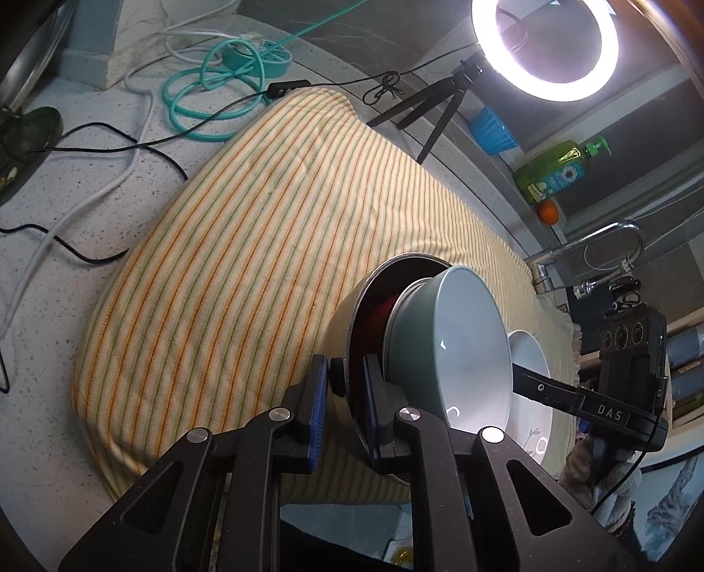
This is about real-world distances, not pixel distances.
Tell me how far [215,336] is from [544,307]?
628mm

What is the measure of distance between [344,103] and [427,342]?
1.180 feet

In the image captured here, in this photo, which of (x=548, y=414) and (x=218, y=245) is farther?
(x=548, y=414)

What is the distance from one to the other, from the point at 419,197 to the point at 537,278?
36.6 cm

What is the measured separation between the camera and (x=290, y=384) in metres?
0.167

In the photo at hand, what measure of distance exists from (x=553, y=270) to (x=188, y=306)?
2.978 ft

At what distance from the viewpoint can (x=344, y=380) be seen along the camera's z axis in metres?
0.113

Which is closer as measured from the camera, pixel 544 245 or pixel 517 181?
pixel 517 181

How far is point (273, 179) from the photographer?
0.680 feet

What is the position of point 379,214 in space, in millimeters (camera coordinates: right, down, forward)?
(32, -78, 262)

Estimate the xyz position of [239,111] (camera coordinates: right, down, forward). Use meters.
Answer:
(-0.125, -0.209, 0.243)

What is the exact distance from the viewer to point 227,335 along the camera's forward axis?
6.09 inches

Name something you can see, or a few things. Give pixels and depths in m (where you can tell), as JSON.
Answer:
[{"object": "striped yellow cloth", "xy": [264, 219], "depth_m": 0.193}, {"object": "tripod", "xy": [467, 74], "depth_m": 0.272}, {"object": "faucet", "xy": [587, 240]}, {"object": "speckled counter", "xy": [53, 273]}, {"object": "green soap bottle", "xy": [558, 169], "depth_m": 0.425}]

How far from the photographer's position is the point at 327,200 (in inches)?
9.11

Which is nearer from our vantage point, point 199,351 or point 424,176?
point 199,351

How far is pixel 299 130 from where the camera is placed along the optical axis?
0.242 m

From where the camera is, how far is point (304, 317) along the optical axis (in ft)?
0.612

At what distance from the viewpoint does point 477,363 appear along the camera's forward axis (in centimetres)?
16.1
